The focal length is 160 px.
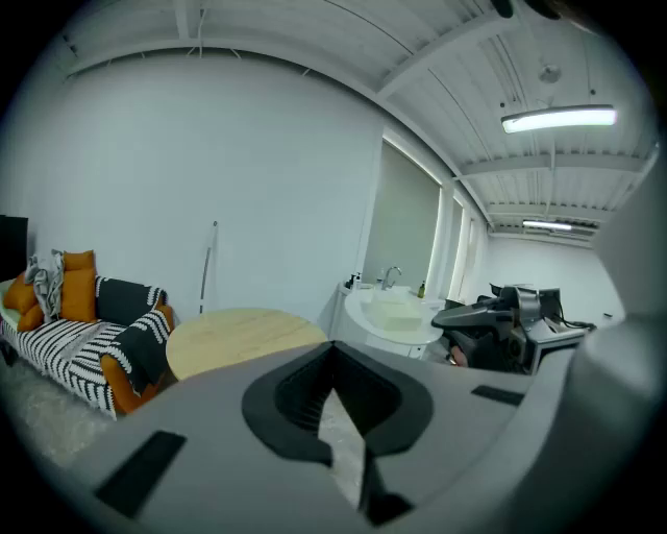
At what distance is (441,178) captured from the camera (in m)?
2.09

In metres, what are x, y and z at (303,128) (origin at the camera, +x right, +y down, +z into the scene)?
(-0.241, -1.109, 1.016)

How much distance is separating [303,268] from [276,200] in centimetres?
54.6

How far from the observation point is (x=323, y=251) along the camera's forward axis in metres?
1.27

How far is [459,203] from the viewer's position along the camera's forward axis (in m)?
2.59

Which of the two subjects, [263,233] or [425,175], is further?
[425,175]

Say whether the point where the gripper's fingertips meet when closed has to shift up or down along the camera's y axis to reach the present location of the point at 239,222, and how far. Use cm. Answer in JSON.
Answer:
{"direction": "up", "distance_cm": 35.1}

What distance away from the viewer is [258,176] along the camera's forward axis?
95.5 cm

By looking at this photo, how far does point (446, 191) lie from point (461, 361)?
10.119 ft

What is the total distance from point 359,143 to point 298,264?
1.26 meters

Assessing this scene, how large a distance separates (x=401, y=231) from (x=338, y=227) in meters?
0.97

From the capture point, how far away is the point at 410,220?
1895 mm

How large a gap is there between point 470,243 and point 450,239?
3.334 feet

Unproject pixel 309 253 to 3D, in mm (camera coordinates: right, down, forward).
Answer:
(-194, -99, 1218)

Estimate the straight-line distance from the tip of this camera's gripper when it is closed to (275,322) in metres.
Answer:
0.67

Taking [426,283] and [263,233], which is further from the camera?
[426,283]

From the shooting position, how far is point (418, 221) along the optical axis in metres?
2.00

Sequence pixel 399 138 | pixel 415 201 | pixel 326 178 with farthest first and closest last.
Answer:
pixel 415 201
pixel 399 138
pixel 326 178

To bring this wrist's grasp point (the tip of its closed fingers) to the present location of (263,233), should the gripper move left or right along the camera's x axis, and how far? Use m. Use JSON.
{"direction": "left", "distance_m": 0.503}

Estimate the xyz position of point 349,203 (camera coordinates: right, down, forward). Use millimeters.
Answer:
(138, -547, 1313)

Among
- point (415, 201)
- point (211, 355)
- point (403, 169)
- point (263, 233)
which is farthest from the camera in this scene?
point (415, 201)

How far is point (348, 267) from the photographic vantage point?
4.623 feet

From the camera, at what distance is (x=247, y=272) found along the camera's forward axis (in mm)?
1029

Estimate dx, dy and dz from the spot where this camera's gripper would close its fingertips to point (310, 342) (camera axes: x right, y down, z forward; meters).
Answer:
(-0.099, 0.240, 0.458)

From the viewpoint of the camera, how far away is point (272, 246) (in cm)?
108.3

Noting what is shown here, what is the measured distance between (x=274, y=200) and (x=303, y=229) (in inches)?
11.90
